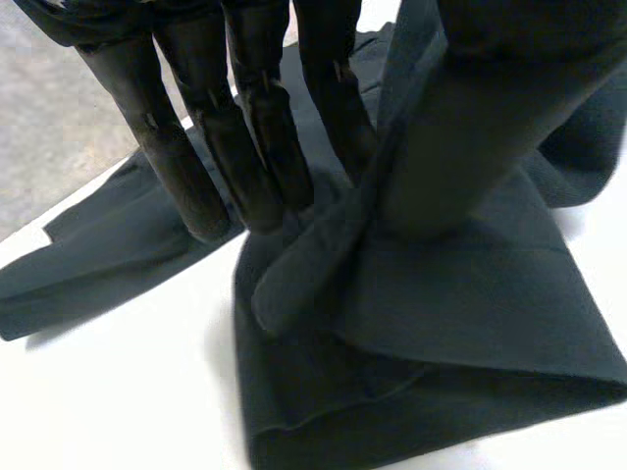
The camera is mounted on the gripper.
What's the range from the camera to point (x=220, y=419)? Reply in plain English.

Depth: 26.7 cm.

Quick check: how far is point (x=172, y=441) from point (x=118, y=369)? Reply in plain English.

Just about 8.5 cm.

Estimate the distance between the camera and point (x=118, y=369). Reply in plain English.

Roughly 31.3 cm.

Point (x=172, y=441) vs point (x=61, y=108): is the first one farther from the camera? Reply YES or NO.

NO

What's the depth of point (x=53, y=78) in this frame? Reply in plain English.

48.2 cm from the camera.

i need the depth for point (x=78, y=68)
Reply in plain English.

It's about 49.5 cm away.

Please tell me the depth of point (x=55, y=420) as seen from the camera. Reply in plain English.

Estimated at 29.3 cm.

How far apart, point to point, are point (x=220, y=419) and point (x=53, y=78)? Reply in plain English.

About 46.9 cm, straight-line.

